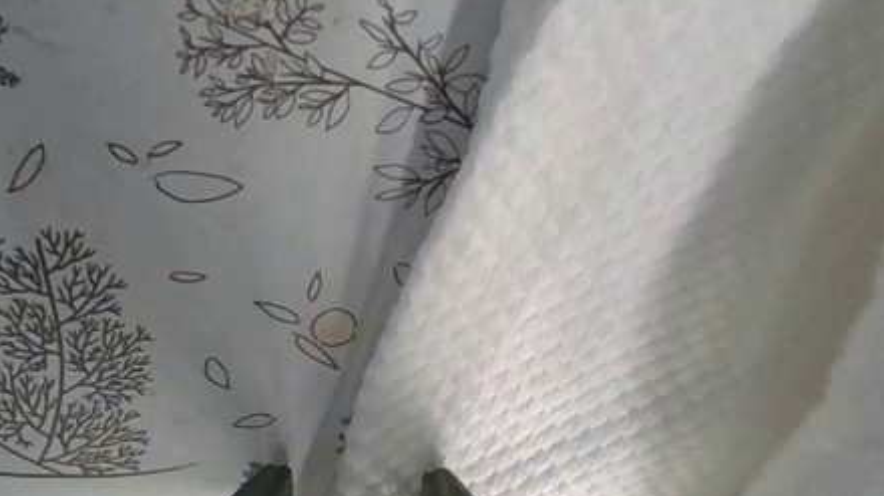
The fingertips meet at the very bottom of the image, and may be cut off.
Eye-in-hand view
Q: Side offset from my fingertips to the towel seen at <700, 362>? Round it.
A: right 6 centimeters
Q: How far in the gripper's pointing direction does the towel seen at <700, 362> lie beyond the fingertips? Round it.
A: 2 centimeters
